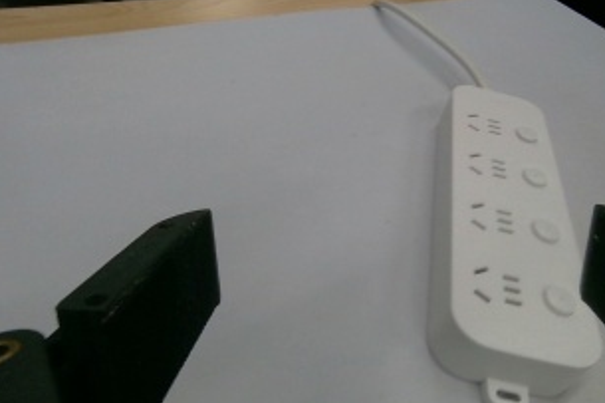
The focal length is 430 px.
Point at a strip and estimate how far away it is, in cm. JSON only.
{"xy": [510, 241], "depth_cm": 21.3}
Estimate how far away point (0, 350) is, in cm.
6.1
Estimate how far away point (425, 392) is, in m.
0.185
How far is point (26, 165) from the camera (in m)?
0.229
